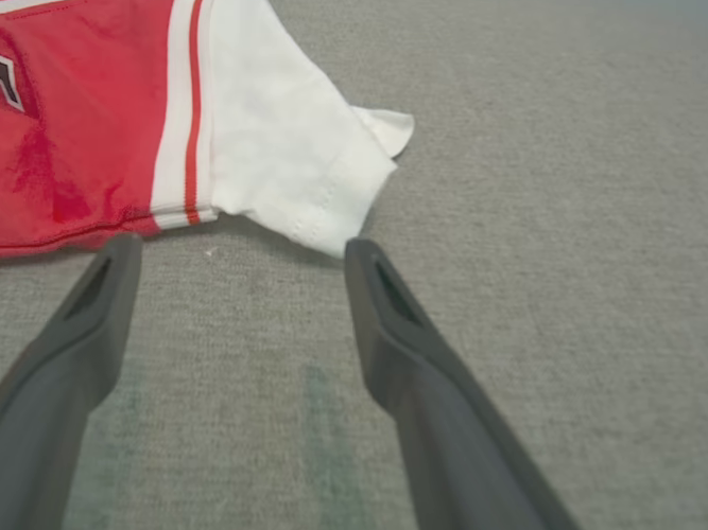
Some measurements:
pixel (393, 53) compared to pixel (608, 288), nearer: Pixel (608, 288)
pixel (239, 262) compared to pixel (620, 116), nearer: Pixel (239, 262)
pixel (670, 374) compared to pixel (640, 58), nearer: Pixel (670, 374)
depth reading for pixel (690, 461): 149 mm
